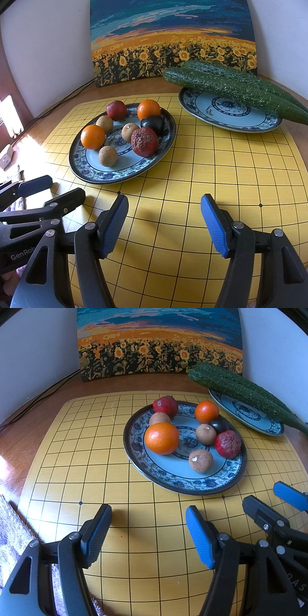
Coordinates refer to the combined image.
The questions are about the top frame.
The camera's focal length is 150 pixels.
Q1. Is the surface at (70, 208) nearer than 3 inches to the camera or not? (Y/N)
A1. N

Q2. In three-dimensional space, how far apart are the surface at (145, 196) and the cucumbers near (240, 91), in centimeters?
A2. approx. 18.4 centimeters

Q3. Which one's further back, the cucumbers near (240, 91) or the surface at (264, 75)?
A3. the surface at (264, 75)

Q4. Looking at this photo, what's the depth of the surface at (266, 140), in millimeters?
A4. approx. 153 millimeters

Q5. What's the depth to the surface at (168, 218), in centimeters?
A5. approx. 11.8 centimeters

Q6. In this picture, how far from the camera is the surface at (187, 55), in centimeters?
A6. approx. 31.9 centimeters

